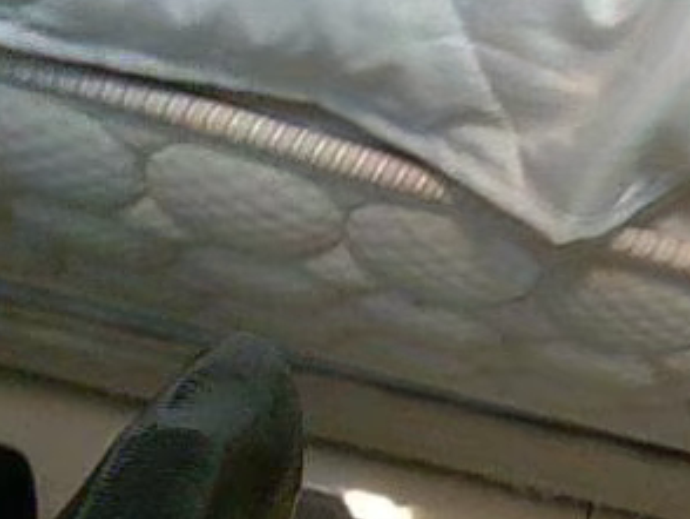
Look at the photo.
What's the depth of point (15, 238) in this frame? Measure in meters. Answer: 0.429m
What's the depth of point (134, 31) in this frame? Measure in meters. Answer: 0.273m
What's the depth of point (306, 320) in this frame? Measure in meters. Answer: 0.442m
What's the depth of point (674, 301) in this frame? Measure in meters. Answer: 0.323m
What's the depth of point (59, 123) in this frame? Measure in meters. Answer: 0.317m
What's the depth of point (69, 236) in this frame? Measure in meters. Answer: 0.408m
